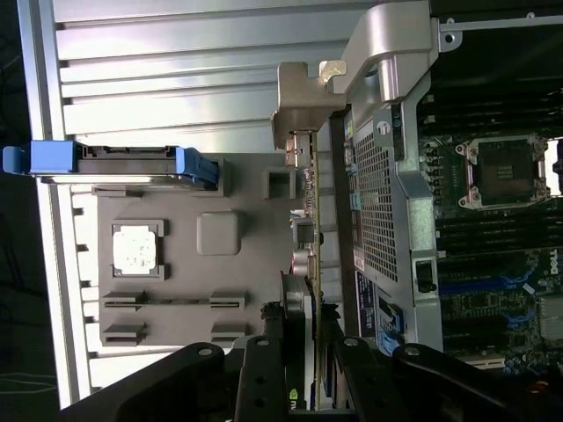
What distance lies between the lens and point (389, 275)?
10.11 inches

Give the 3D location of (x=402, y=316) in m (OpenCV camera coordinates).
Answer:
(0.082, 0.069, 0.233)

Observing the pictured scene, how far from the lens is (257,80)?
1.225 ft

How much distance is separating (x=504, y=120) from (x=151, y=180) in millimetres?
353

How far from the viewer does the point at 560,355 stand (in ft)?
1.213

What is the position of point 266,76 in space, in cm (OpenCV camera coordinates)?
(-1.5, -15.0, 37.3)

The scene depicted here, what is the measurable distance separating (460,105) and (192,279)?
13.22 inches

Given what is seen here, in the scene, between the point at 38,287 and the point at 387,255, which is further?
the point at 38,287

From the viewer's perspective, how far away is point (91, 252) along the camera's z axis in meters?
0.377

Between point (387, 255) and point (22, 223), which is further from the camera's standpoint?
point (22, 223)

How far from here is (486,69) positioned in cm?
30.9

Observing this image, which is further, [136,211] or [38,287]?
[38,287]

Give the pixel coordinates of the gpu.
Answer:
(308, 220)

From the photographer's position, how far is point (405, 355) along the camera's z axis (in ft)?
0.331

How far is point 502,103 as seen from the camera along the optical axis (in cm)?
35.7

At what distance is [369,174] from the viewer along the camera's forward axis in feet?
0.943

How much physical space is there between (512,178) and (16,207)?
4.609 ft

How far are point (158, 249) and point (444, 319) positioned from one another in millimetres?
313
